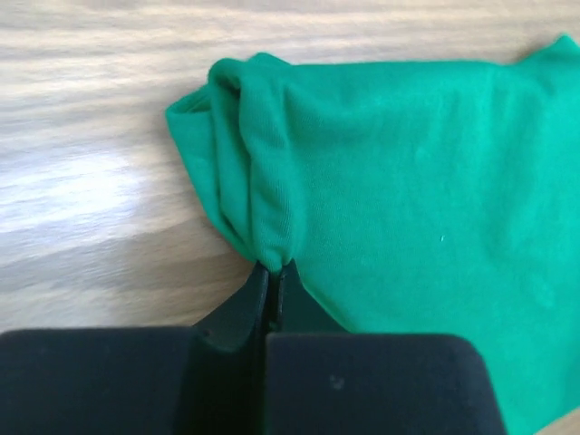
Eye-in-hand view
Prompt: How much is the distance from the point at x=104, y=301 to the point at x=140, y=285 in meters?
Response: 0.015m

Prompt: The point at x=263, y=269 is how far from the camera in meters?
Response: 0.128m

Prompt: Ranking the point at x=47, y=202 and the point at x=525, y=236 by distance from the camera, which comes out farther?
Response: the point at x=525, y=236

Prompt: At what distance from the camera does the point at x=140, y=285 appear in meters?
Response: 0.143m

Prompt: please estimate depth for the point at x=499, y=378
Answer in meters.
Response: 0.194m

Prompt: What is the distance between the camera and the point at x=104, y=301 in meters?
Response: 0.139m

